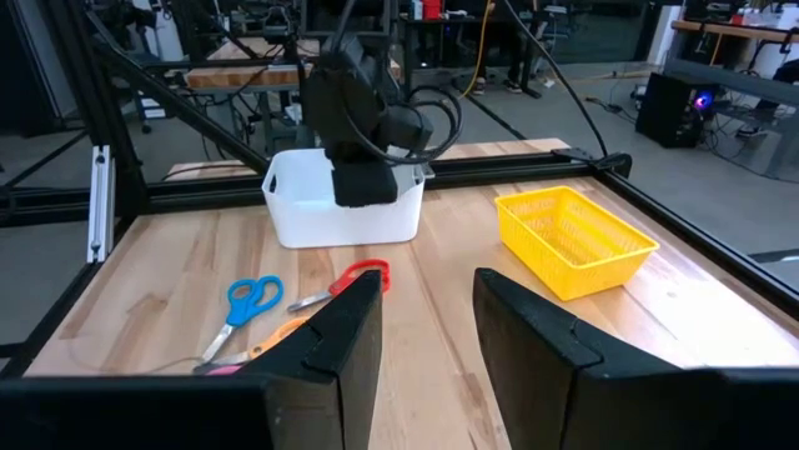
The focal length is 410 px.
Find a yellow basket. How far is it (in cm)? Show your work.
Pixel: (583, 250)
Endpoints: (497, 199), (626, 282)
Size in the image = √((626 - 497)² + (282 - 199)²) = 153 px
Physical size ≈ 17.0 cm
Distance from the camera = focal length · physical size / size in the image = 410 · 17.0 / 153 = 45.6 cm
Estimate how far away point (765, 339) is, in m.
0.382
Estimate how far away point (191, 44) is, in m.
1.676
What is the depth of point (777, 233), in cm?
203.6
